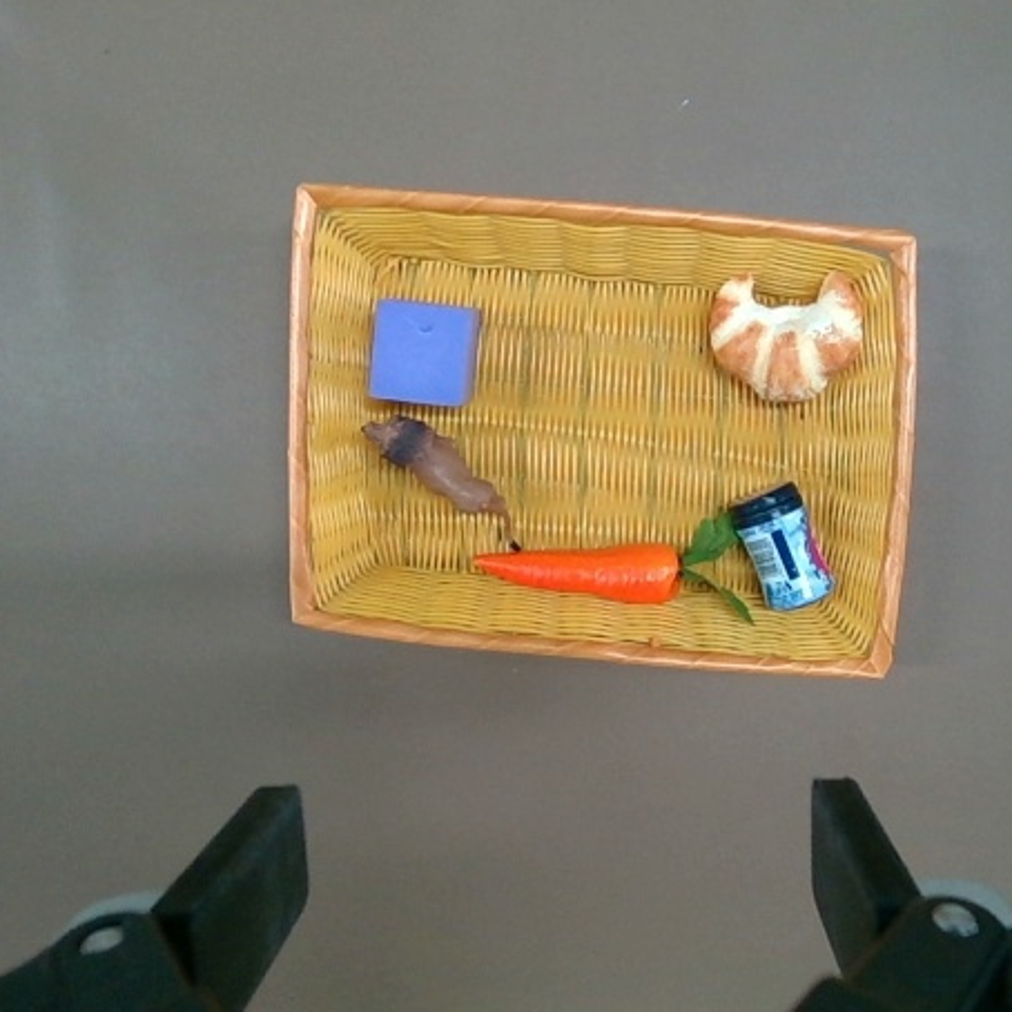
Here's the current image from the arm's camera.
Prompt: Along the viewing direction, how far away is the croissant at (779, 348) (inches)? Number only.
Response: 21.8

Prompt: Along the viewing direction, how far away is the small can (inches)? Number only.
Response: 22.2

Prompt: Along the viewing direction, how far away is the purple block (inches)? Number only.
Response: 21.3

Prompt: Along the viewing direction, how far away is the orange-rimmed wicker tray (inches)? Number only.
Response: 23.9

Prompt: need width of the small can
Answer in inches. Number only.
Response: 1.6

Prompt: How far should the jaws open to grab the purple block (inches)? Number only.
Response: 2.5

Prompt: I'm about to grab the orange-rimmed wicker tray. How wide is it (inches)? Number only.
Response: 15.5

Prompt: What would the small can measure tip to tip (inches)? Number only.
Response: 3.1

